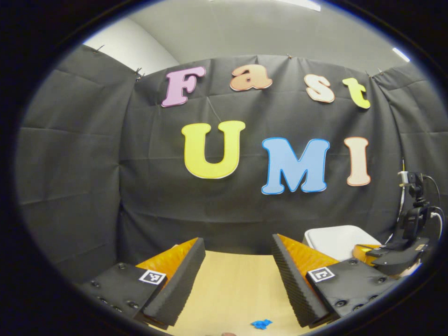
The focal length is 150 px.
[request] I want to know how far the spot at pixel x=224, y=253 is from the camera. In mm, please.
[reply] ~701 millimeters.
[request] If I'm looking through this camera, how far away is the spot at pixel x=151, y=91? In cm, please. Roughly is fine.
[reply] ~90 centimeters.
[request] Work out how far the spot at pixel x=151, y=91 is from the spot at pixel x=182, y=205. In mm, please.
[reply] ~951 millimeters.
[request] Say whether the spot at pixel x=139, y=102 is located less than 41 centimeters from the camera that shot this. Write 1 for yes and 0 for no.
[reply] 0
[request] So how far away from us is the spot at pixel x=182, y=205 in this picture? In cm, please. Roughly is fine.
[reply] ~82 centimeters.
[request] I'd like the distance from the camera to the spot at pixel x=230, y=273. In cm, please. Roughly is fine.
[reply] ~52 centimeters.
